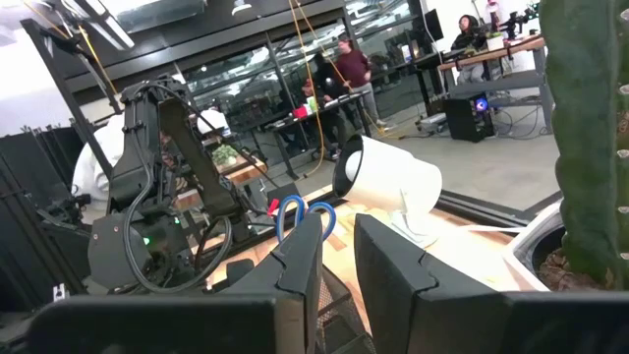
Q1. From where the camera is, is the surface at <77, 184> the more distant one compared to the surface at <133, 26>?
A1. no

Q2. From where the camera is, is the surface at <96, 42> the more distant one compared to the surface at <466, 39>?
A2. yes

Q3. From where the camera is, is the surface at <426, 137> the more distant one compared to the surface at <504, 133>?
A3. yes

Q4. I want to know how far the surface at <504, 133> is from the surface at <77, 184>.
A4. About 3.66 m, straight-line.

